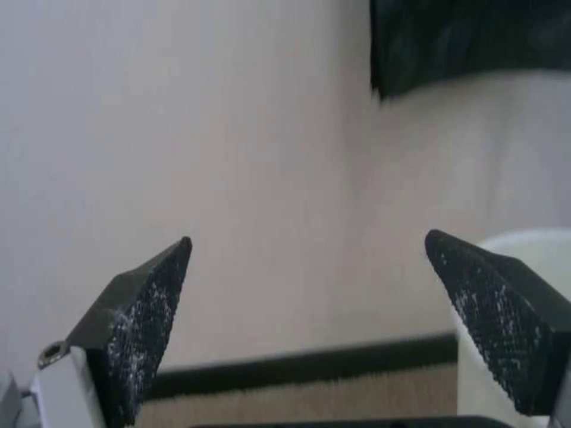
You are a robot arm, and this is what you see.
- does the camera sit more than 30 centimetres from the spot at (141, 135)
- Yes
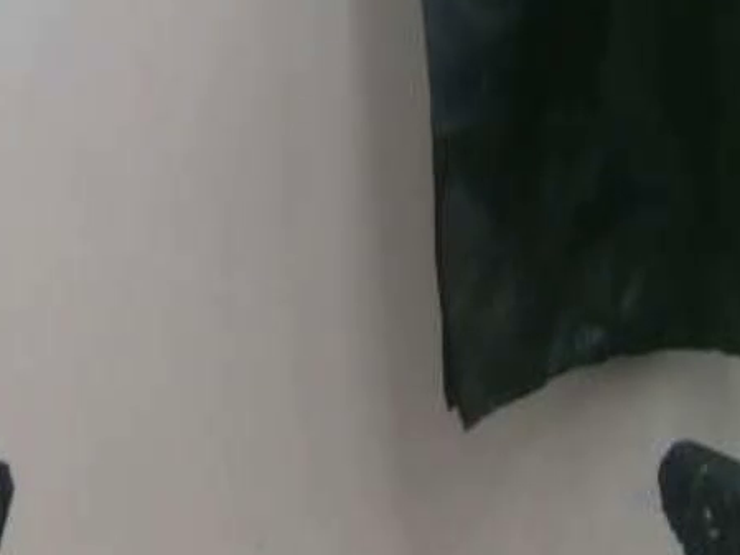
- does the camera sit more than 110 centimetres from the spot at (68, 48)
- No
